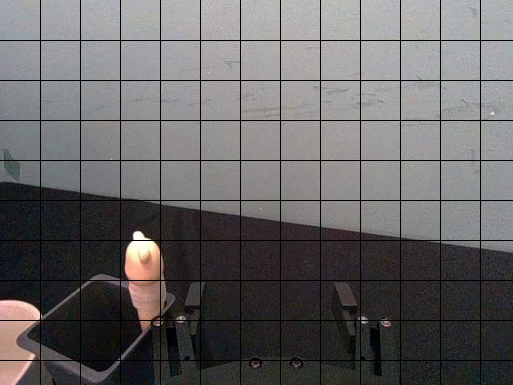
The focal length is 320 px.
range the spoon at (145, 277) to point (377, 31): 31 cm
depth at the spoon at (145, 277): 15 cm
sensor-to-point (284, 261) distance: 37 cm
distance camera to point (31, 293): 37 cm
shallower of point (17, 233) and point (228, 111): Point (228, 111)
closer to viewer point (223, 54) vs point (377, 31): Point (377, 31)
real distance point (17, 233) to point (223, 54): 45 cm
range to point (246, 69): 39 cm
